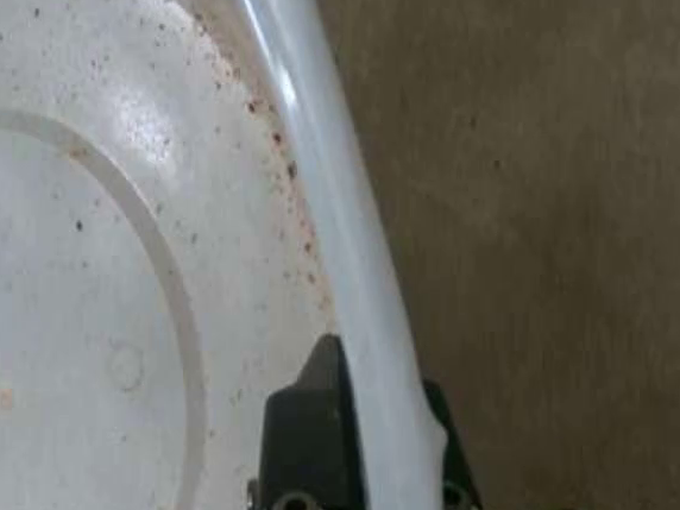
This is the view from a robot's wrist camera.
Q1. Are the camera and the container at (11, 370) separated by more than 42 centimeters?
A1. no

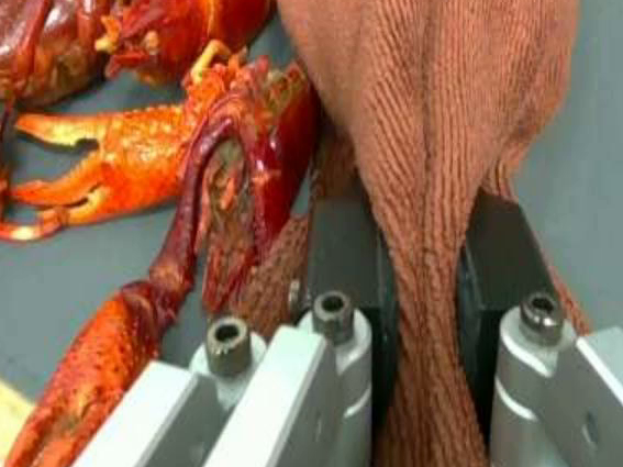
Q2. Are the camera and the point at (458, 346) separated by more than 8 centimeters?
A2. yes

